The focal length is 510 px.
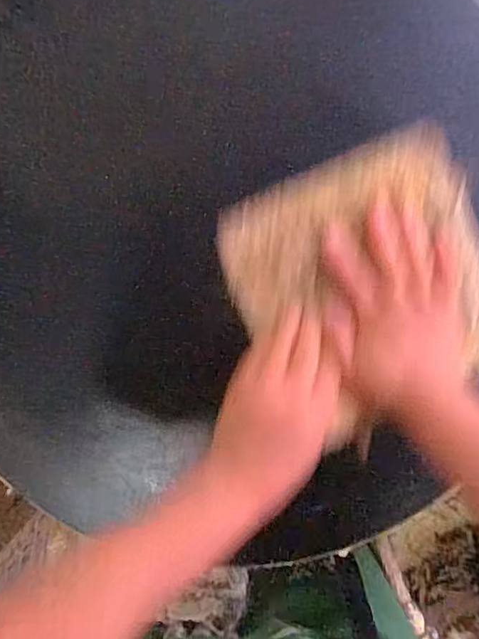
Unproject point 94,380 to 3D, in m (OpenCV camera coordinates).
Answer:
(-0.147, 0.061, 0.522)

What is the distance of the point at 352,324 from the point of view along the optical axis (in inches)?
16.40

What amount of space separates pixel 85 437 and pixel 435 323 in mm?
349

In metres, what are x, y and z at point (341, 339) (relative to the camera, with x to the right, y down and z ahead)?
(0.085, 0.016, 0.417)

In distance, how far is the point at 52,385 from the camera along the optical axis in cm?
51.9

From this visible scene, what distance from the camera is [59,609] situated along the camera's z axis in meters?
0.309

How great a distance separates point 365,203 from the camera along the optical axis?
0.421 m

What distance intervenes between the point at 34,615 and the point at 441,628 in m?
0.525

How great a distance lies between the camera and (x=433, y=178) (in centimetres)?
42.0

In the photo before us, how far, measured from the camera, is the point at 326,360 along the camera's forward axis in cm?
41.5

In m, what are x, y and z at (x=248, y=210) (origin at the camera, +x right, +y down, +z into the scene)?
(0.008, -0.093, 0.430)

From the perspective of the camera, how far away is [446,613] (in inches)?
24.45

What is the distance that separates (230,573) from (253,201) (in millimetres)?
434

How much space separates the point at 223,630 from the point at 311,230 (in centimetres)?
47.4

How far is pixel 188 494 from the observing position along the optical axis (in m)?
0.359

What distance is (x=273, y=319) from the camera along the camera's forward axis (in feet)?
1.426
